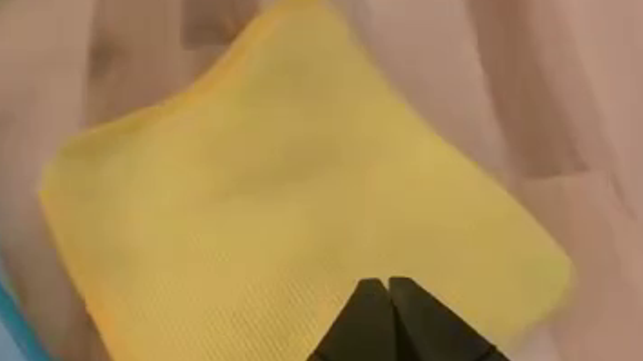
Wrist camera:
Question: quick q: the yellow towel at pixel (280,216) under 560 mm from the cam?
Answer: yep

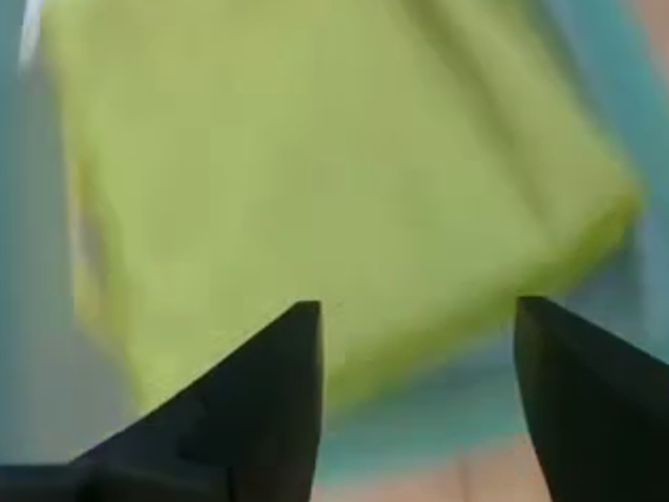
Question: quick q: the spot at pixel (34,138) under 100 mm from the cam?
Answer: nope

